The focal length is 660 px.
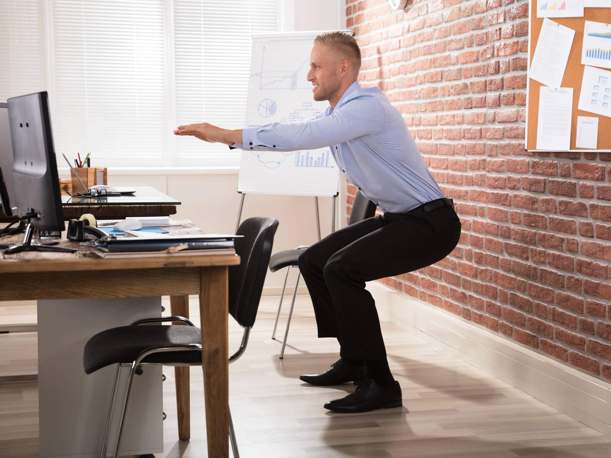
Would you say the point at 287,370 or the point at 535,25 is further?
the point at 287,370

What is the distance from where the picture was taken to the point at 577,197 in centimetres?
246

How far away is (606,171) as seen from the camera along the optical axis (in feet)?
7.59

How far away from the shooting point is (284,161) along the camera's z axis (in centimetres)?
435

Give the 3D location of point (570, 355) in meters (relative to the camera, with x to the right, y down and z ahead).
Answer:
(1.02, 0.49, 2.54)

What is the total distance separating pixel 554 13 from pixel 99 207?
1.98 meters

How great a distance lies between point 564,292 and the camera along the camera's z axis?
2556mm

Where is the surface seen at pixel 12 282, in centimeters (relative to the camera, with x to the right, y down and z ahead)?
(-67, 12, 153)

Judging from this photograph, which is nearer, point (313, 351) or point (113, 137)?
point (313, 351)

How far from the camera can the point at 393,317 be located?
13.3 feet

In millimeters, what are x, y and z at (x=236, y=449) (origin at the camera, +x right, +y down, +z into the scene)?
(-198, 630, 1904)

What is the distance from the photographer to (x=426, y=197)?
106 inches

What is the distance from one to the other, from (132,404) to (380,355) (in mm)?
996

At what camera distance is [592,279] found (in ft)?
7.89

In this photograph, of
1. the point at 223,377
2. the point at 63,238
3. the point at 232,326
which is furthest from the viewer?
the point at 232,326

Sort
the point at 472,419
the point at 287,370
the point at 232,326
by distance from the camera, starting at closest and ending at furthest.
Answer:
the point at 472,419, the point at 287,370, the point at 232,326

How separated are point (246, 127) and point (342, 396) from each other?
119cm

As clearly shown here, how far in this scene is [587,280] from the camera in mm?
2430

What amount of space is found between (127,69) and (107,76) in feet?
0.49

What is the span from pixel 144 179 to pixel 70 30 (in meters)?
1.16

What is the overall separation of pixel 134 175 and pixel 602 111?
10.9 ft

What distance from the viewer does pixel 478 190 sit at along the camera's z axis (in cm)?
315

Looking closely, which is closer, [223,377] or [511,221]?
[223,377]
